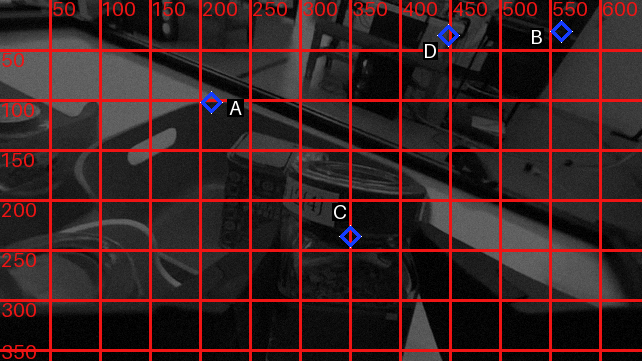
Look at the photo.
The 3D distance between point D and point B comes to ninety-two centimetres.
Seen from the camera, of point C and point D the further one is point D.
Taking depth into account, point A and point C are twenty-three centimetres apart.
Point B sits two hundred seventy-seven centimetres from the camera.
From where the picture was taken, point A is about twenty-eight centimetres away.
